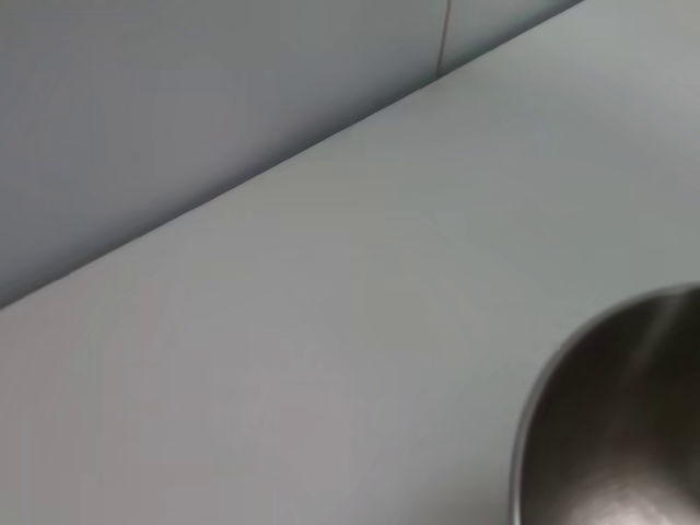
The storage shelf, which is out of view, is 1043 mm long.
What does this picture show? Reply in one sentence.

A round, shiny metal container is partly visible at the lower right on a plain pale surface, with a smooth grey wall or panel behind it.

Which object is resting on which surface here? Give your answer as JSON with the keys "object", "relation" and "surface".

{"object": "round metal container", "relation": "on", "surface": "pale flat surface"}

Is the bowl seen at 623,428 more in the foreground than the point at 301,33?

Yep.

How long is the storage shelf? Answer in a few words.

1043 mm

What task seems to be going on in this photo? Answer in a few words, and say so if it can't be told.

Unclear; no task is evident

Camera distance of the point at 253,58? In centimeters, please. No need to be exact. Answer in a sentence.

It's about 39 centimeters away.

